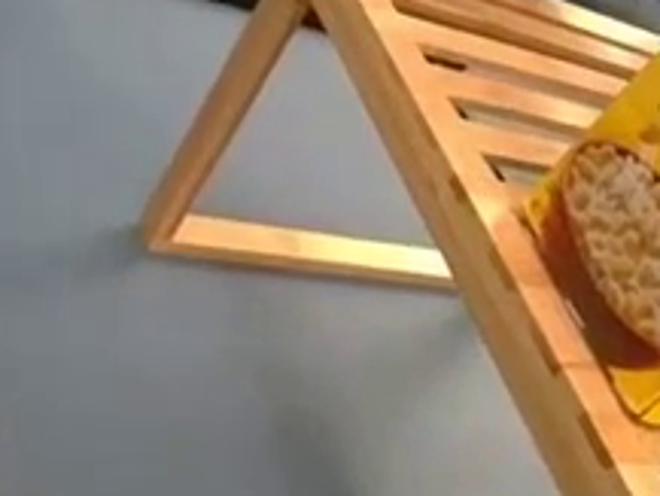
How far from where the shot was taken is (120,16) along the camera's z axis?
1.865 feet

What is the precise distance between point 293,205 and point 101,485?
0.728 feet

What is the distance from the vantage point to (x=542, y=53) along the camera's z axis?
0.39 metres

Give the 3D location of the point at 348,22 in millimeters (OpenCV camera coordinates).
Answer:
(5, -75, 335)

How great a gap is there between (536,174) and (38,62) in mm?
290

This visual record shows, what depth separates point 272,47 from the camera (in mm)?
381

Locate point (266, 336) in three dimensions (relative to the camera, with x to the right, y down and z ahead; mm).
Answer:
(-30, 40, 447)

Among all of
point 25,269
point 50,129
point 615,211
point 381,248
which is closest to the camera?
point 615,211

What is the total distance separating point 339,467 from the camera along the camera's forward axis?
415 mm

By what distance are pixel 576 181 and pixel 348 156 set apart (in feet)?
1.11

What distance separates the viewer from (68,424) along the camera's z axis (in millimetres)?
357

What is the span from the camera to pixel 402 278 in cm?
53.2

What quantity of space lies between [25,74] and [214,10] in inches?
7.09

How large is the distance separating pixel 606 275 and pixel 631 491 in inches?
2.15

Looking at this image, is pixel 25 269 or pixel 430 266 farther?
pixel 430 266

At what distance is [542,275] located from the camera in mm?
265

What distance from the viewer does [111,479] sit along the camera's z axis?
0.35 m

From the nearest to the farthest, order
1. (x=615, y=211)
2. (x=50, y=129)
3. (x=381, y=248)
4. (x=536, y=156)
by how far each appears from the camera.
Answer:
1. (x=615, y=211)
2. (x=536, y=156)
3. (x=50, y=129)
4. (x=381, y=248)

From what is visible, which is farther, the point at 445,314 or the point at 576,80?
the point at 445,314

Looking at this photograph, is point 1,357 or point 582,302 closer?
point 582,302

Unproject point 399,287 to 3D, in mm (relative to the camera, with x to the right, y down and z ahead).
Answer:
(36, 21, 530)

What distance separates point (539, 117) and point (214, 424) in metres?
0.17

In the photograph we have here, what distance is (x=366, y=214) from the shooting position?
1.844 ft
